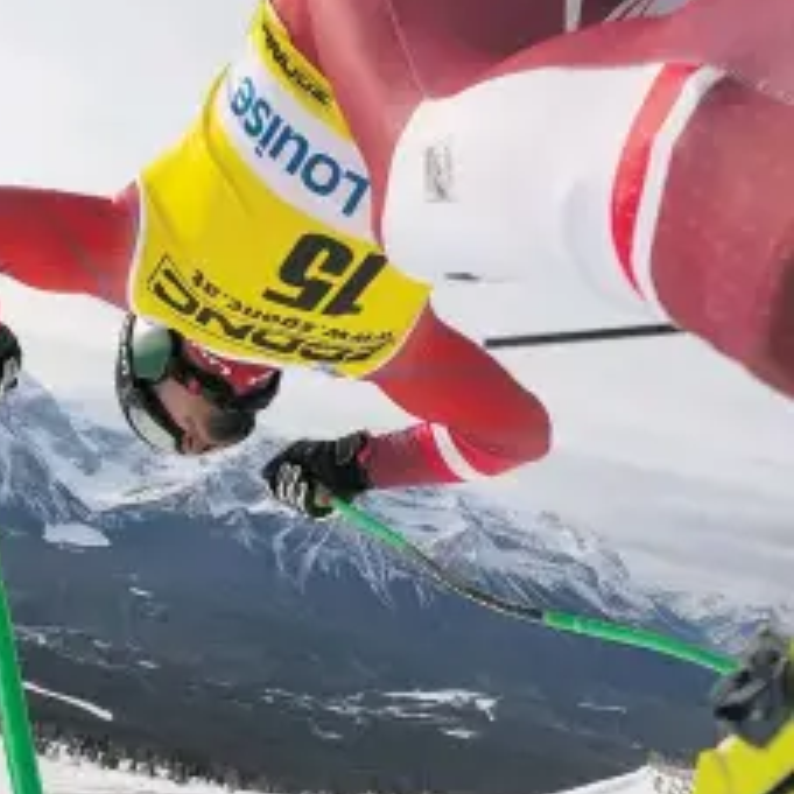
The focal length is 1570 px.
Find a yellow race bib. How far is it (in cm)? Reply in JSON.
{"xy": [271, 225], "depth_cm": 178.6}
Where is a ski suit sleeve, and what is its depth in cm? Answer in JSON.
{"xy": [12, 250], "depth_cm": 214.0}
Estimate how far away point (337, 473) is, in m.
2.618
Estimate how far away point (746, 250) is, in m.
0.738
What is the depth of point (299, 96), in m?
1.676
